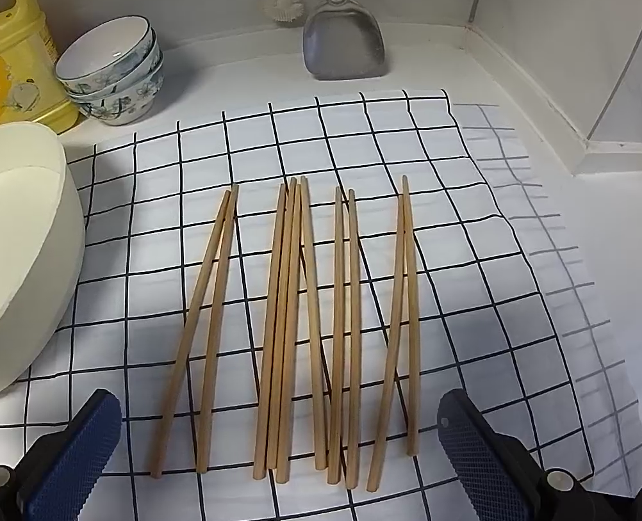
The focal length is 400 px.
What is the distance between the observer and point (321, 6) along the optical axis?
1.245 feet

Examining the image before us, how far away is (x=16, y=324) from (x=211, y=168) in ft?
0.72

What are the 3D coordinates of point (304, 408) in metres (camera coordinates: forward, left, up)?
(0.245, 0.010, -0.096)

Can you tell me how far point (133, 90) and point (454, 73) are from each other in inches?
15.61

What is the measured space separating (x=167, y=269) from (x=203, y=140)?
0.14 m

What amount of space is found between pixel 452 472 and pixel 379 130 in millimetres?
309

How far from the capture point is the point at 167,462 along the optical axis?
219 millimetres

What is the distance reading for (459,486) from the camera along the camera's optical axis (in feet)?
0.71

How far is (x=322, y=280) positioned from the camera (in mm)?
296

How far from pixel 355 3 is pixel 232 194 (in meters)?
0.27

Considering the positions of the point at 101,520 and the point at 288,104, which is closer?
the point at 101,520

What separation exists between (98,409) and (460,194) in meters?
0.33

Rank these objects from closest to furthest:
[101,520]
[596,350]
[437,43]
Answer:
1. [101,520]
2. [596,350]
3. [437,43]

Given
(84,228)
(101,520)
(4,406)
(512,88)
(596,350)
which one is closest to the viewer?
(101,520)

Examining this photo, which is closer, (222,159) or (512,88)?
(222,159)

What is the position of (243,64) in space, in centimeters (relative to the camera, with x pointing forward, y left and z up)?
(45.8, 9.4, 25.6)

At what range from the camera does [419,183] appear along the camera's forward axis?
1.154 feet

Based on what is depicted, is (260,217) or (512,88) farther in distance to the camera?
(512,88)

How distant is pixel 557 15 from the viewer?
0.33 m

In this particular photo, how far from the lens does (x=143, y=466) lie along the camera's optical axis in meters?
0.21

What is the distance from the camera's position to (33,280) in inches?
8.22

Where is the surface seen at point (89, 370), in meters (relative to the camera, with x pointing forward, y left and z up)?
(0.246, 0.170, -0.080)

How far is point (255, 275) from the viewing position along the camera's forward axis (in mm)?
296
